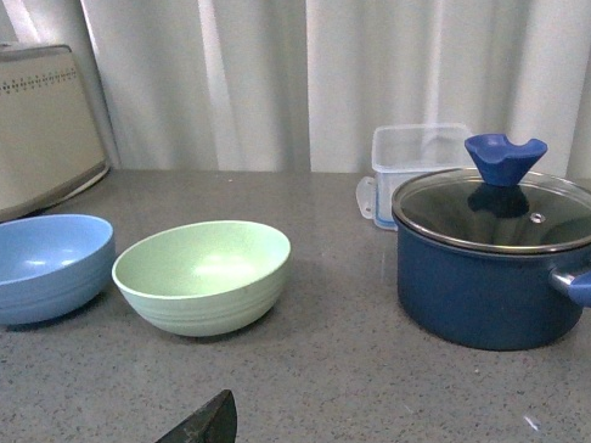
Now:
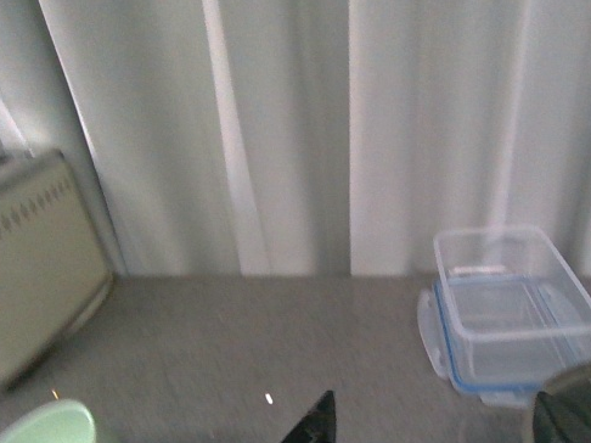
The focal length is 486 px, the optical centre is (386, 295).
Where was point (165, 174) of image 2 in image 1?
[154, 72]
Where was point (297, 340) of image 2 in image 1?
[256, 203]
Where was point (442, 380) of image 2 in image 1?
[367, 220]
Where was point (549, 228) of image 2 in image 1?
[474, 126]
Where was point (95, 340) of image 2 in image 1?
[90, 202]
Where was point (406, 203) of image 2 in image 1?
[355, 103]
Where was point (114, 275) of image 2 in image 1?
[110, 167]
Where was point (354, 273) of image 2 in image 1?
[313, 169]
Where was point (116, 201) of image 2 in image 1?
[112, 94]
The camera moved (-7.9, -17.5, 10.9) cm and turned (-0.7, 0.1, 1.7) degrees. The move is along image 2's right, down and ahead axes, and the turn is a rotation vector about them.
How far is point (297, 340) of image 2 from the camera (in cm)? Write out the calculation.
Match in image 1: (256, 203)
Lens distortion: small
Without the rotation = (256, 203) rotated by (0.7, -0.1, -1.7) degrees = (252, 201)
Shift in y = 201 - 340 = -139 px
Pixels from centre = 201 - 295 = -94 px
Depth = (focal length * move down - pixels from centre * move ahead) / shift = (486 * (-17.5) - (-94) * 10.9) / (-139) = (-8505 - (-1024.6)) / (-139) = -7480.4 / (-139) = 53.8 cm
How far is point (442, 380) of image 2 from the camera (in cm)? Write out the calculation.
Match in image 1: (367, 220)
Lens distortion: small
Without the rotation = (367, 220) rotated by (0.7, -0.1, -1.7) degrees = (364, 215)
Shift in y = 215 - 380 = -165 px
Pixels from centre = 215 - 295 = -80 px
Depth = (focal length * move down - pixels from centre * move ahead) / shift = (486 * (-17.5) - (-80) * 10.9) / (-165) = (-8505 - (-872)) / (-165) = -7633 / (-165) = 46.3 cm
